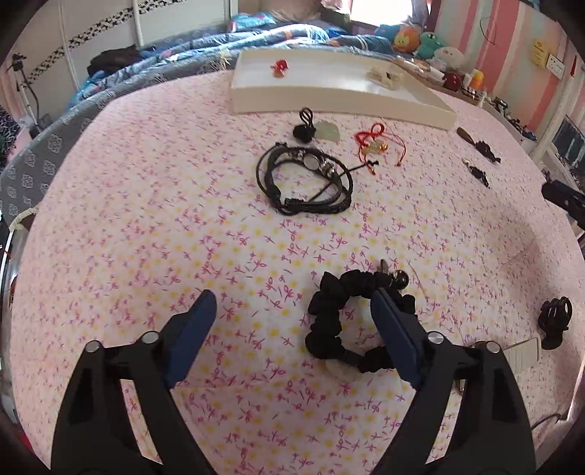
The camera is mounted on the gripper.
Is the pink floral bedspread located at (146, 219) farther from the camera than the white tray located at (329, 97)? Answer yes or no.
no

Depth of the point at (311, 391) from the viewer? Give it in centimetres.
10.0 cm

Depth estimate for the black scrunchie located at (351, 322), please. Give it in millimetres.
122 mm

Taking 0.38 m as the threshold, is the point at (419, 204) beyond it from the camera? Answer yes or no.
no

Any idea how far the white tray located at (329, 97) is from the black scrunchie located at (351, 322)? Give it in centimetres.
23.3 cm

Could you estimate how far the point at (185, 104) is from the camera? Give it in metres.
0.251 m

